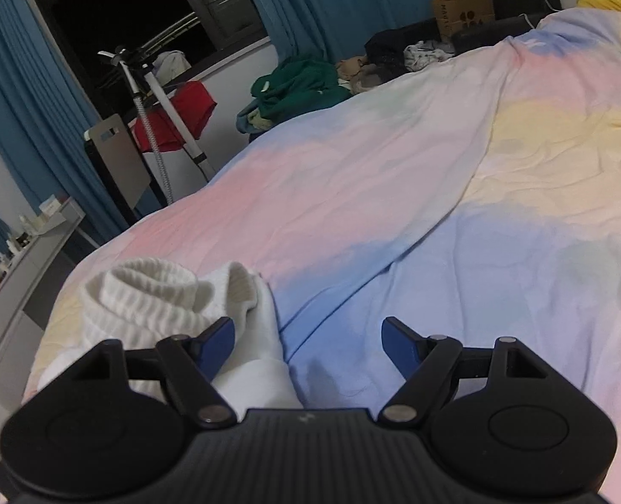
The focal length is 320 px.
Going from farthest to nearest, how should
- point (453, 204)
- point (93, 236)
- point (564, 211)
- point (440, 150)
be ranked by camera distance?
point (93, 236) > point (440, 150) > point (453, 204) > point (564, 211)

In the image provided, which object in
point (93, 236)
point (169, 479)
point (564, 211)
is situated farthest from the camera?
point (93, 236)

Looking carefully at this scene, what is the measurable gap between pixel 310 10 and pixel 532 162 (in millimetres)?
1372

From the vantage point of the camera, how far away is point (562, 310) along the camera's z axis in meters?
0.182

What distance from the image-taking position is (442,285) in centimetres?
25.5

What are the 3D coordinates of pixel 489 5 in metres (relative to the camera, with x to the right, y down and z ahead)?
(0.837, -1.144, 0.955)

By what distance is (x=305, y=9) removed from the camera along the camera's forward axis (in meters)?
1.152

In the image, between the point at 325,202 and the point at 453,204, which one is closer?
the point at 453,204

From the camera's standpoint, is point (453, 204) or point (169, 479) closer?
point (169, 479)

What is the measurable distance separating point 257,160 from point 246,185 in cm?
5.6

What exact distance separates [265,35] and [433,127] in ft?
4.403

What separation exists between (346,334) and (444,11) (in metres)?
1.488

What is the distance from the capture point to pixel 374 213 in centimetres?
35.6

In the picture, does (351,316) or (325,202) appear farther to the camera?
(325,202)

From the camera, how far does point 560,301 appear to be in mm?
185

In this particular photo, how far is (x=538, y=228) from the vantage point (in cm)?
23.8

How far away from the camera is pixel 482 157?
0.346 metres

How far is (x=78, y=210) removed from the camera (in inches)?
61.44

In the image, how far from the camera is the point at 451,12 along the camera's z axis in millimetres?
999

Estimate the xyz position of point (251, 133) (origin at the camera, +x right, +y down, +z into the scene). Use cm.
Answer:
(-26.8, -54.1, 135.6)

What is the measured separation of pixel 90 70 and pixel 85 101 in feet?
0.999

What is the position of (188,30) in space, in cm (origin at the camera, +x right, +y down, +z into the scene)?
(-70.8, -128.7, 140.6)

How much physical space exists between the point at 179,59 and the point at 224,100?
0.659m
